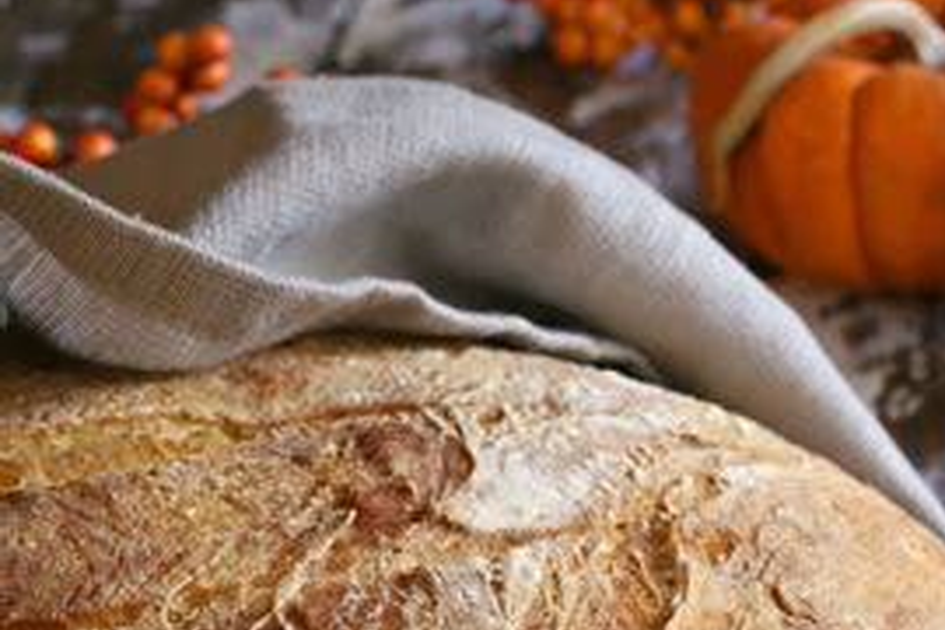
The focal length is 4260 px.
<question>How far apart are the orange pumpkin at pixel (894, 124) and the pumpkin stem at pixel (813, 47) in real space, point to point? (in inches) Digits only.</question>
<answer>0.8</answer>
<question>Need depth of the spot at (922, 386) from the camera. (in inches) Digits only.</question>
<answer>31.1</answer>
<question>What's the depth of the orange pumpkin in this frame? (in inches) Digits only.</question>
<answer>31.5</answer>
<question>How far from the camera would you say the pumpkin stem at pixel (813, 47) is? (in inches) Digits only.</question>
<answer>31.6</answer>
